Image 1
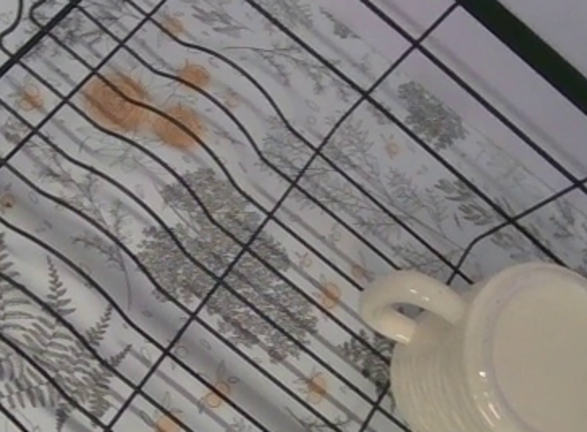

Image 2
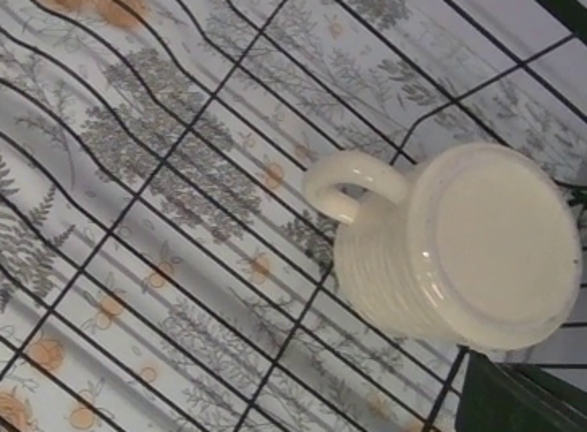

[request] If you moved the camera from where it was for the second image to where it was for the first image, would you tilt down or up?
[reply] up
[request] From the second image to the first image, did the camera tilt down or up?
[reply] up
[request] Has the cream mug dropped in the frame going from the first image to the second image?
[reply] no
